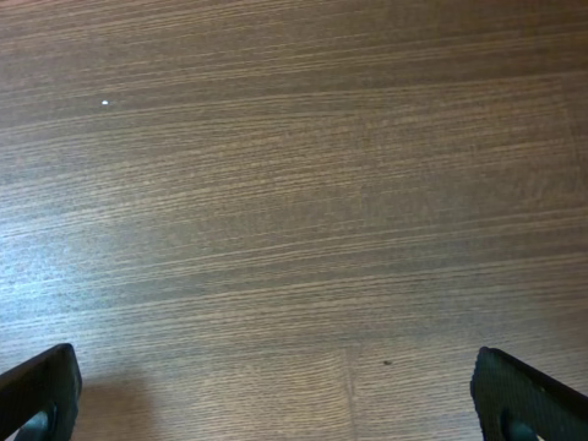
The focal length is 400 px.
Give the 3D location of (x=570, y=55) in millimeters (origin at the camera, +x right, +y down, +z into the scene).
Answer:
(186, -111, 271)

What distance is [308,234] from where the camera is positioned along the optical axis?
26.0cm

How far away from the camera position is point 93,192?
261 mm

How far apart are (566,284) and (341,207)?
0.152 meters

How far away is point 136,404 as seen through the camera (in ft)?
0.820

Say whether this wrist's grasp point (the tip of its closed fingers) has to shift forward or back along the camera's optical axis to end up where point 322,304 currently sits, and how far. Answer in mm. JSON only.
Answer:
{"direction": "forward", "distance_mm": 161}

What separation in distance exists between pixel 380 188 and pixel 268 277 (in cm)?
9.3

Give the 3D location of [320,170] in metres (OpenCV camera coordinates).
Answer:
(0.017, -0.033, 0.263)

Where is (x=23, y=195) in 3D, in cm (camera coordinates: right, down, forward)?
(-18.3, -1.7, 26.0)

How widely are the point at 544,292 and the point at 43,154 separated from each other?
13.49 inches

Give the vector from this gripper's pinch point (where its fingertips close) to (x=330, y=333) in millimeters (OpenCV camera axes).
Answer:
(27, 38, 160)

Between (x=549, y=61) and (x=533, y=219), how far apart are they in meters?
0.108

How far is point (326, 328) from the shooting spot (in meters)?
0.255

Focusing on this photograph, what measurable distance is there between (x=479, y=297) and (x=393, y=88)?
5.79 inches

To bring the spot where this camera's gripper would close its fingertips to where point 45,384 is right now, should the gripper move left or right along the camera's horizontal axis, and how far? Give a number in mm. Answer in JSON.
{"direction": "left", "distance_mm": 48}

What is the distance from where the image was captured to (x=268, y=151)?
0.264m

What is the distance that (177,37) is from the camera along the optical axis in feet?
0.886

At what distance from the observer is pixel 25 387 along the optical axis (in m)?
0.073

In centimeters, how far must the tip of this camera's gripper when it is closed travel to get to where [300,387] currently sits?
17.3

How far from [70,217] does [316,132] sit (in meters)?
0.174

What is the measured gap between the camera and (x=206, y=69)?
0.268m

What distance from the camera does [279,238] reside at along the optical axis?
0.851 ft
